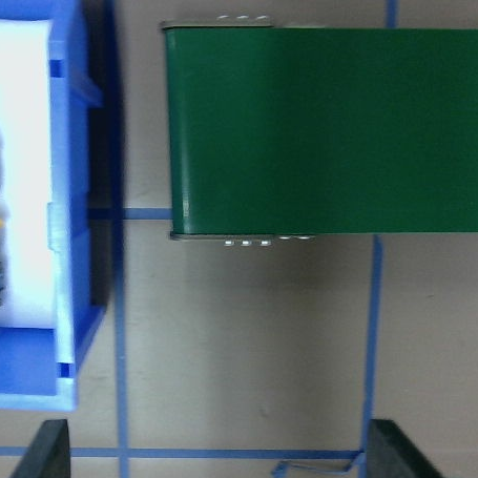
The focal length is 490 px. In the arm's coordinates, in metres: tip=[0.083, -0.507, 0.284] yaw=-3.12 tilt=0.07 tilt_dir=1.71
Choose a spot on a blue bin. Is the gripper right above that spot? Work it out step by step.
Blue bin: at (68, 315)
Spot straight below the gripper: (195, 262)
Error right in the image ~ -0.090 m
Error up in the image ~ -0.014 m
Image right, in the arm's axes = (cos(yaw), sin(yaw)) = (cos(-3.12), sin(-3.12)) = (-1.000, -0.022)
Image up, in the arm's axes = (-sin(yaw), cos(yaw)) = (0.022, -1.000)
Move = error right * image right + error up * image up = -0.090 * (-1.000, -0.022) + (-0.014) * (0.022, -1.000) = (0.090, 0.016) m
Target = tip + move = (0.083, -0.507) + (0.090, 0.016) = (0.173, -0.491) m
Distance to move = sqrt(0.090**2 + 0.016**2) = 0.091 m
Lined up (within 0.02 m)? 0.091 >= 0.02, so no
